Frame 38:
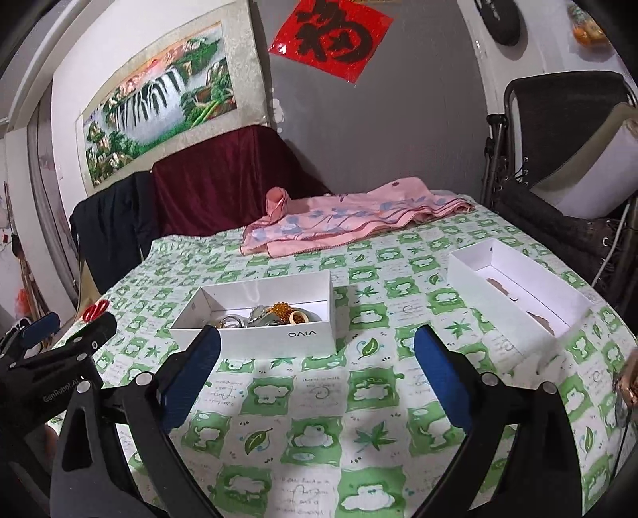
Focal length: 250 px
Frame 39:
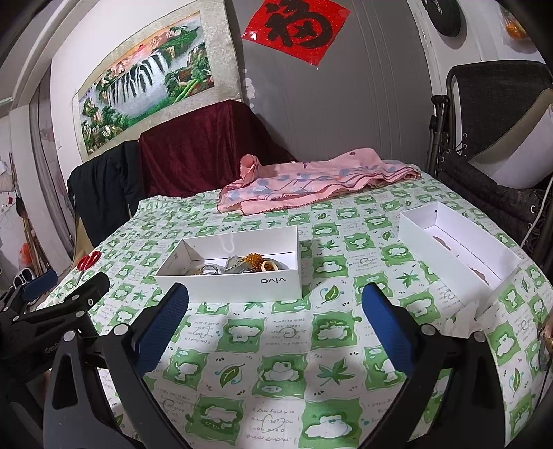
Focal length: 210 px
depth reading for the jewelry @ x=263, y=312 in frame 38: 292 millimeters.
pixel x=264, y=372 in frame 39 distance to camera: 156 millimeters.
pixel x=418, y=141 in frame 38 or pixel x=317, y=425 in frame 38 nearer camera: Pixel x=317, y=425 in frame 38.
